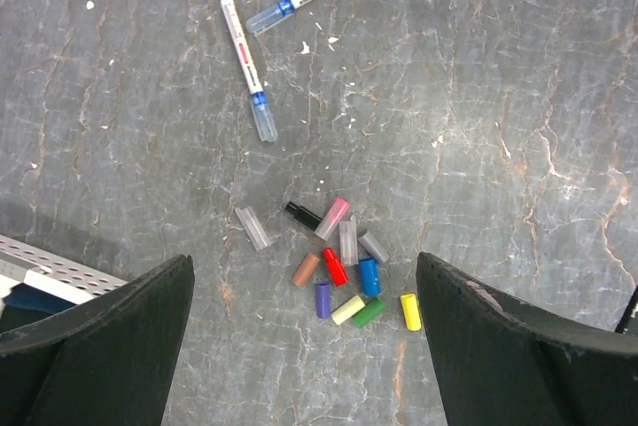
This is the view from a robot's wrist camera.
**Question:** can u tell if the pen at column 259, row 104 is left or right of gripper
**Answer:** left

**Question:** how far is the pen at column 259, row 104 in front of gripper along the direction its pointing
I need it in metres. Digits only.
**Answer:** 0.206

